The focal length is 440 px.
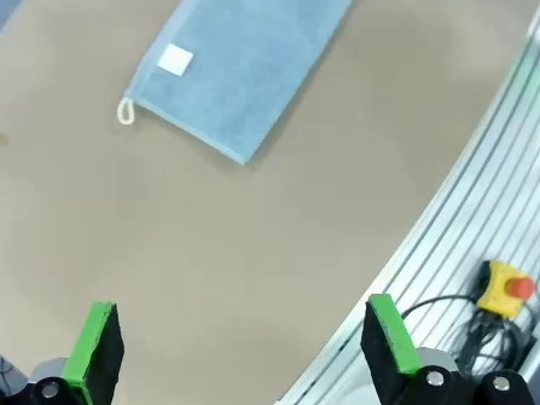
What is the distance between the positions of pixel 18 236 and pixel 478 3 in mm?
711

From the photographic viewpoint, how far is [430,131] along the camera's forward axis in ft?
1.774

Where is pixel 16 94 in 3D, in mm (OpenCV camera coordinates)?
(-329, -139, 492)

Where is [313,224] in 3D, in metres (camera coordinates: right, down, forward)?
(0.053, 0.027, 0.536)

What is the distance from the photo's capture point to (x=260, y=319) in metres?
0.538

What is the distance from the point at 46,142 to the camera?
0.501 metres

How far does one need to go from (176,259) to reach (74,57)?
0.288 metres

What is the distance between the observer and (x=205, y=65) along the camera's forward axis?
0.510 m

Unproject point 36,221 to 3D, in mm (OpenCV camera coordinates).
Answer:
(-297, 26, 507)

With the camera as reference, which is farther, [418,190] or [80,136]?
[418,190]

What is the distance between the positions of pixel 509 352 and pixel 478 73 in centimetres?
51.3

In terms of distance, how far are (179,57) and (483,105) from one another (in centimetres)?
40.9

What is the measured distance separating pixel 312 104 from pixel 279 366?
335mm

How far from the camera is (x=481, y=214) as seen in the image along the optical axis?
704 millimetres

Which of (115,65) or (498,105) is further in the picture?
(498,105)

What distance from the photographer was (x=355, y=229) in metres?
0.540

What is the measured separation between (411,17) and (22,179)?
553 millimetres

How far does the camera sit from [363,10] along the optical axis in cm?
52.3

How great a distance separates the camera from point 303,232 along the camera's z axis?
0.535 meters

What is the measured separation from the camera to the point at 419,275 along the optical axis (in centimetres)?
70.0

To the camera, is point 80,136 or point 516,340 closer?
point 80,136
